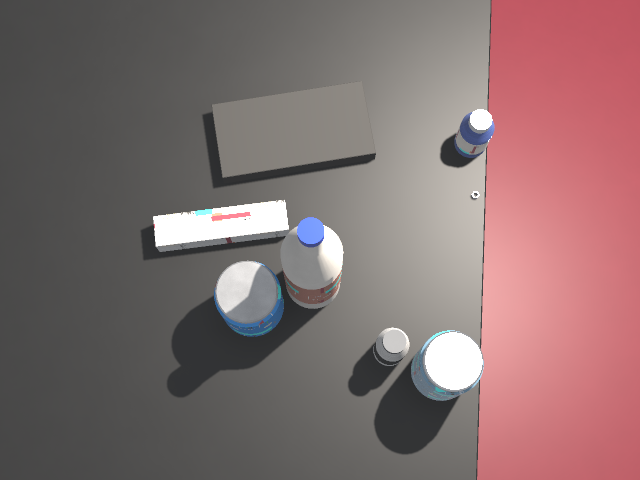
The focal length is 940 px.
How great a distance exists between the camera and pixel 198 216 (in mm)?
1302

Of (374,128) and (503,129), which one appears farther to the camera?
(503,129)

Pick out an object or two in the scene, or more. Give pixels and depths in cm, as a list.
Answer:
- box (293, 132): 133.8 cm

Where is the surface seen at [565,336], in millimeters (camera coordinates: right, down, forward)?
(552, 217, 2123)

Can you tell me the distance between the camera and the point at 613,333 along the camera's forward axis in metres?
2.12

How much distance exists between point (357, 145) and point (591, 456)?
3.582 feet

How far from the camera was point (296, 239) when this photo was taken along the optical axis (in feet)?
3.59

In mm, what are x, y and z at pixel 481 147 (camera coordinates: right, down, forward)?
(226, -129, 1319)

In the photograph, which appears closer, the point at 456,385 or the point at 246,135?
the point at 456,385

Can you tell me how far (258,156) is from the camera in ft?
4.36

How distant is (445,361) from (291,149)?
15.01 inches

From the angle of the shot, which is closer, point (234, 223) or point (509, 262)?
point (234, 223)

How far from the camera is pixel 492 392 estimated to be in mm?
2095

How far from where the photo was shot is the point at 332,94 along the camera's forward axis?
4.432ft

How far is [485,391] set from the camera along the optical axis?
6.873 feet

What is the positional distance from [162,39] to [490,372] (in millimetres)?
1106

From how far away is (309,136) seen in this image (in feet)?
4.38

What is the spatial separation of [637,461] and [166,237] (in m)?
1.28
